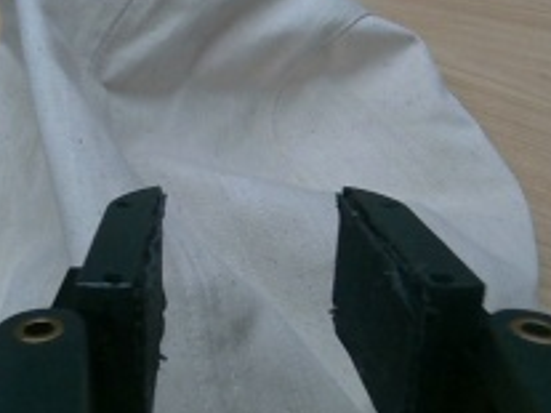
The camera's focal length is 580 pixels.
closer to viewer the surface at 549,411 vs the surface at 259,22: the surface at 549,411
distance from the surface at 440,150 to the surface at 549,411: 17.9 cm
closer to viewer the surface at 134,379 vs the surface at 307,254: the surface at 134,379
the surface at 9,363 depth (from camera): 5.9 cm
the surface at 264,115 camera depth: 23.3 cm
